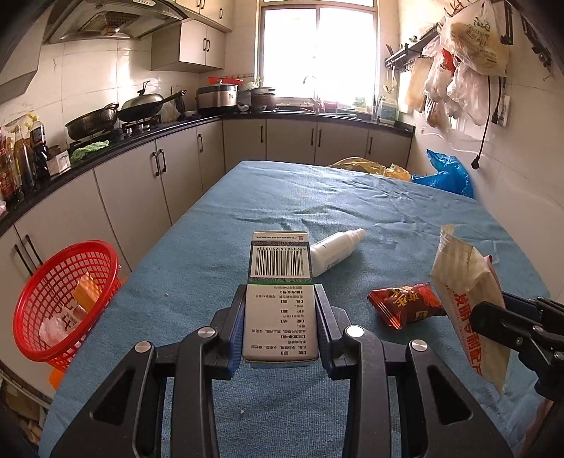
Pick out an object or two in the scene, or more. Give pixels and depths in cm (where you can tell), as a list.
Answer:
- small carton [281, 299]: 10.3 cm
- red basket [63, 302]
- red snack wrapper [405, 304]: 15.1 cm
- white bottle [335, 250]: 21.4 cm
- blue-covered tabletop [352, 204]: 35.6 cm

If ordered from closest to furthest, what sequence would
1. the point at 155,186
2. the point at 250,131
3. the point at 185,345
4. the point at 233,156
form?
the point at 185,345
the point at 155,186
the point at 250,131
the point at 233,156

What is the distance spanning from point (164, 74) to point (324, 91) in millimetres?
1474

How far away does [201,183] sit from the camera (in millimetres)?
1398

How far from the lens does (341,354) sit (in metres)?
0.07

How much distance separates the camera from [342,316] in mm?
90

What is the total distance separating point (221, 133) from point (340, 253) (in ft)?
5.28

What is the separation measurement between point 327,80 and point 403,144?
98.5 centimetres

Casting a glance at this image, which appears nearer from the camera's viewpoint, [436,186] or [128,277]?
[128,277]

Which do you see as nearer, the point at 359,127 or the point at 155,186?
the point at 155,186

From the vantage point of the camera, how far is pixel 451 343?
137mm

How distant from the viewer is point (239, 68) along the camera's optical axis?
5.384 feet

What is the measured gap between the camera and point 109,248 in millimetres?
221

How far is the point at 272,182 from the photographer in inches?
16.28

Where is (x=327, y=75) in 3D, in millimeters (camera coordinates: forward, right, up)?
(1614, 442, 1494)

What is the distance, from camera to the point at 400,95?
1336 millimetres

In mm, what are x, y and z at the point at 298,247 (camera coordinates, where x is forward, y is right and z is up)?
(124, 10, -8)

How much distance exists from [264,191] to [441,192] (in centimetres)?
46.8
